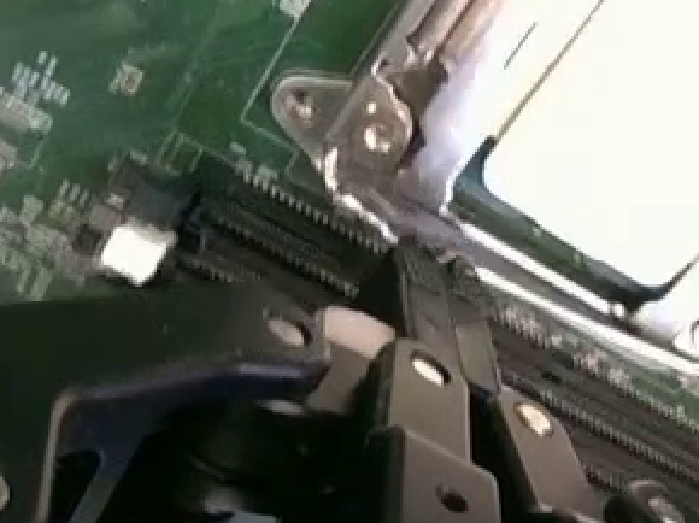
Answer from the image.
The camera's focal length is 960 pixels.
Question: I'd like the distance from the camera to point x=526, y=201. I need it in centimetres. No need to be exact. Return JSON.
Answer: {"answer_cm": 15}

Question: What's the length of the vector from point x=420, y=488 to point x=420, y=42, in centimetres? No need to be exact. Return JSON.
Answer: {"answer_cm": 8}

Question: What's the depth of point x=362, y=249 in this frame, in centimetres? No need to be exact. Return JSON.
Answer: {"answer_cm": 17}

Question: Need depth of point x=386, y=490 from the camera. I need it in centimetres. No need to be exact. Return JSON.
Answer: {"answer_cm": 9}

